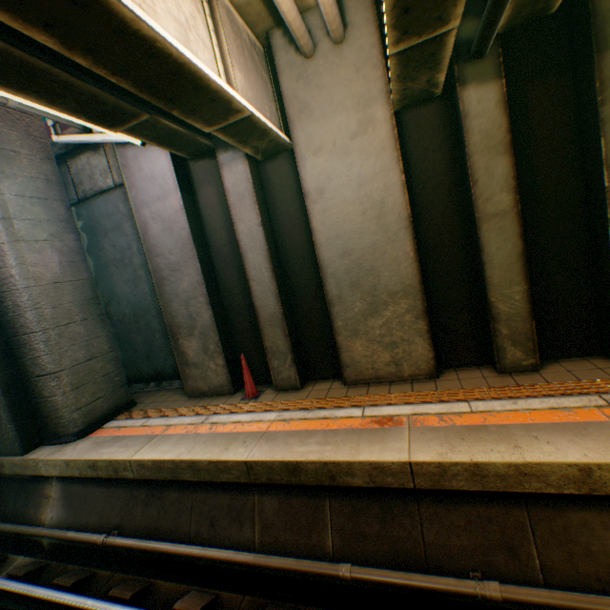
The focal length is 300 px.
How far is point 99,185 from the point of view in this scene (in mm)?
7109

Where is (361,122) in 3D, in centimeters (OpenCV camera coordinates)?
(83, -267, 446)

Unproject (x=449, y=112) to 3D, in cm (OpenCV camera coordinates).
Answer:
(209, -278, 441)

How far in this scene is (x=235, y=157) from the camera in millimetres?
5121

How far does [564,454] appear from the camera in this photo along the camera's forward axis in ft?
9.34

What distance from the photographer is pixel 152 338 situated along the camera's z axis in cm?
761

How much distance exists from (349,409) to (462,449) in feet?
5.42

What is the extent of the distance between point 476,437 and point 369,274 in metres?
2.60

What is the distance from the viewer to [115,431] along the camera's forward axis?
5.66m

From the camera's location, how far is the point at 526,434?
3217mm

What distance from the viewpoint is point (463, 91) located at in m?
4.01

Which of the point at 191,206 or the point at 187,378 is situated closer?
the point at 191,206

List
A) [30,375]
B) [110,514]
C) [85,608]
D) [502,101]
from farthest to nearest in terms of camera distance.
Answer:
[30,375] → [110,514] → [502,101] → [85,608]

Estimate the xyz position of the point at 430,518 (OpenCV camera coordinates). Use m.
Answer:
(1.32, 2.26, 3.22)

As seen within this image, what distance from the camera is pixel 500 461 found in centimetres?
295

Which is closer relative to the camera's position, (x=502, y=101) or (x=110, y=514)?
(x=502, y=101)

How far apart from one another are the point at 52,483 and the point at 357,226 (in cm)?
682

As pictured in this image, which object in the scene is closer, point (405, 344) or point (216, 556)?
point (216, 556)

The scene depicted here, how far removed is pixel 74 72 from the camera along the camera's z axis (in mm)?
3129

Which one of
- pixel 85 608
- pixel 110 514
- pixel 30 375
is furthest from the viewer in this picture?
pixel 30 375

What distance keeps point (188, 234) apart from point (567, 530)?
6411 mm

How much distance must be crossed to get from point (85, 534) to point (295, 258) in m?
5.39

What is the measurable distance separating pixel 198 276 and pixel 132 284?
276 cm
